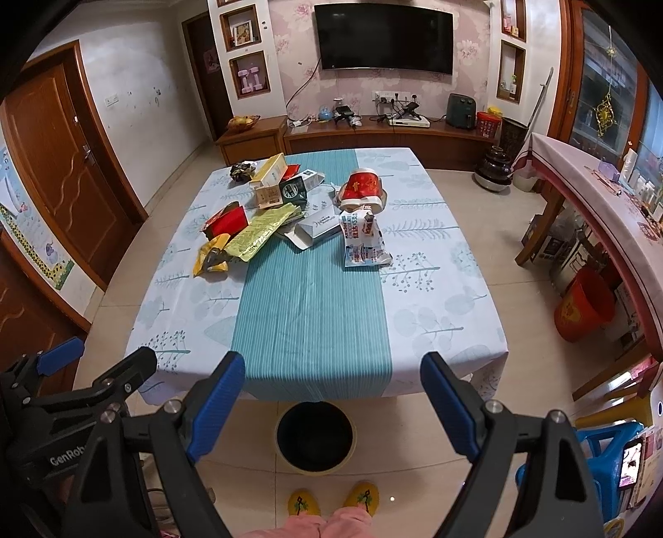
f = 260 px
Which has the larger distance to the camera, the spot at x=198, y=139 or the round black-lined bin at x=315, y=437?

The spot at x=198, y=139.

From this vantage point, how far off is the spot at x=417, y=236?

448 mm.

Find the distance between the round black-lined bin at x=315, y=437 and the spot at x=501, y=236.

1519 mm.

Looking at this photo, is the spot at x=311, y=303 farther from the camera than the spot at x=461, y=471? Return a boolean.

False

